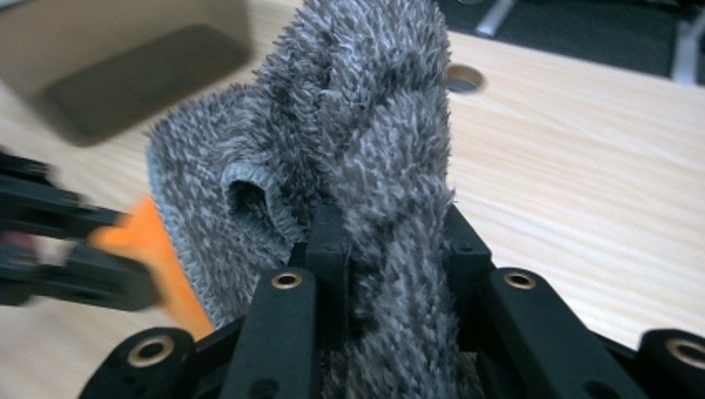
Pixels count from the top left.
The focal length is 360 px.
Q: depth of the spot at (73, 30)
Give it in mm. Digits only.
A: 261
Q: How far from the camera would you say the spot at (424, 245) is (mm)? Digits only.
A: 75
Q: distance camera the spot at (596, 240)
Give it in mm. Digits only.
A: 248
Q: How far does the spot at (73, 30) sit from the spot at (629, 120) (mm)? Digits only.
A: 458
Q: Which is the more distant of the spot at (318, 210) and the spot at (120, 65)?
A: spot at (120, 65)
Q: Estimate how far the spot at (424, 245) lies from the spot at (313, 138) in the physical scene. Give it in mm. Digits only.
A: 37
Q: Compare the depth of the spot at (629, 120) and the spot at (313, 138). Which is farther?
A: spot at (629, 120)
